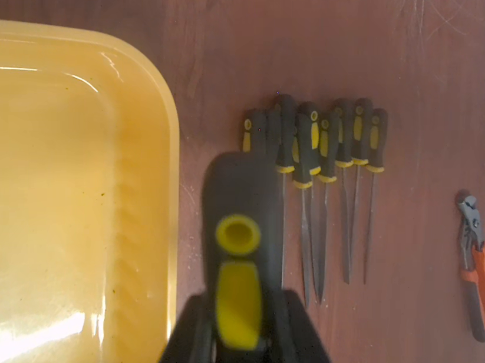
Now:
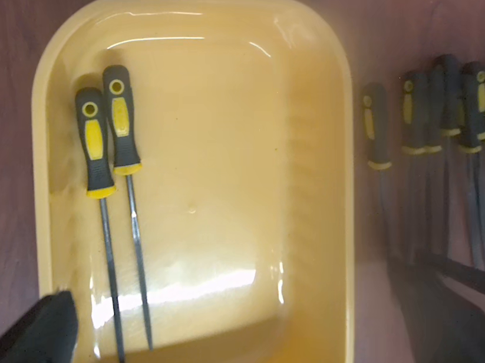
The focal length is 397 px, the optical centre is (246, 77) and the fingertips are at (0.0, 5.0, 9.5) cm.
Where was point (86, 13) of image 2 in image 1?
out of view
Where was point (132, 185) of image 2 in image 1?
out of view
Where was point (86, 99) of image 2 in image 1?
out of view
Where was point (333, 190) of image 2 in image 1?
[157, 244]
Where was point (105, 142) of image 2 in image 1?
out of view
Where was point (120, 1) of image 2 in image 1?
out of view
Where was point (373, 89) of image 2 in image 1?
[213, 127]
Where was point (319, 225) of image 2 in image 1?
[142, 281]
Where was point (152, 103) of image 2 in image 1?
out of view
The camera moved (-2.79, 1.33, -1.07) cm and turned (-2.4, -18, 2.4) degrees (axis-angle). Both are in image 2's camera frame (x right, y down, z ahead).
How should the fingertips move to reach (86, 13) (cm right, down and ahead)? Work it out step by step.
Match in image 1: out of view, so can't triangulate
Estimated depth ≈ 18.3 cm
Right of the camera ≈ -7.4 cm
Down from the camera ≈ -2.8 cm
Offset = (right, down, depth) − fingertips = (-7.4, -2.8, 18.3) − (0.0, 5.0, 9.5) = (-7.4, -7.8, 8.8) cm
Would the fingertips close on that exact spot? no
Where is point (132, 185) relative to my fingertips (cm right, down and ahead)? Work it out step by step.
Match in image 1: out of view, so can't triangulate
Estimated depth ≈ 24.8 cm
Right of the camera ≈ -7.1 cm
Down from the camera ≈ 6.3 cm
Offset = (right, down, depth) − fingertips = (-7.1, 6.3, 24.8) − (0.0, 5.0, 9.5) = (-7.1, 1.3, 15.3) cm
Would the fingertips close on that exact spot? no
